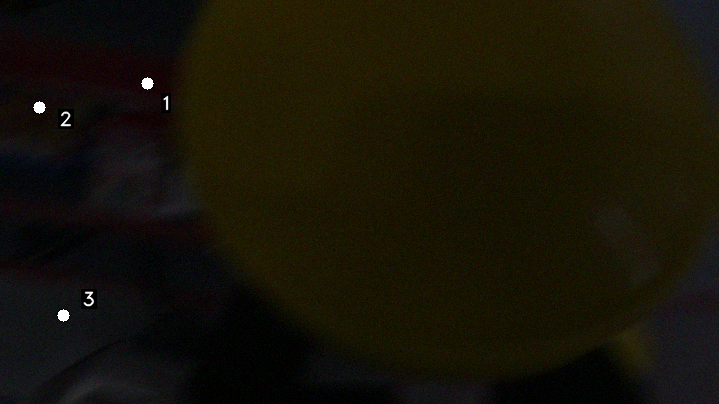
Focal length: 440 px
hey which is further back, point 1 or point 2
Point 2
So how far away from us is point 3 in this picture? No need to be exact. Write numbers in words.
One thousand forty-nine millimetres
